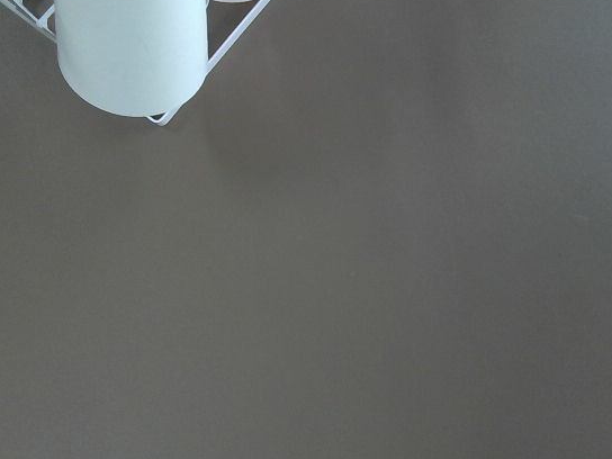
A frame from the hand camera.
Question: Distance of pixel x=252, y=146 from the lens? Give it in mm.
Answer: 361 mm

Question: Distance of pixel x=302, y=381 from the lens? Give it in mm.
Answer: 370 mm

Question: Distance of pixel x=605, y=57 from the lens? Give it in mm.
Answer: 369 mm

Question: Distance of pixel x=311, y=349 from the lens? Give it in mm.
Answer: 370 mm

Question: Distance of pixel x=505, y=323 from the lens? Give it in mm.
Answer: 375 mm

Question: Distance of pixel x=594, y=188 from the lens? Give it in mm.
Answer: 373 mm

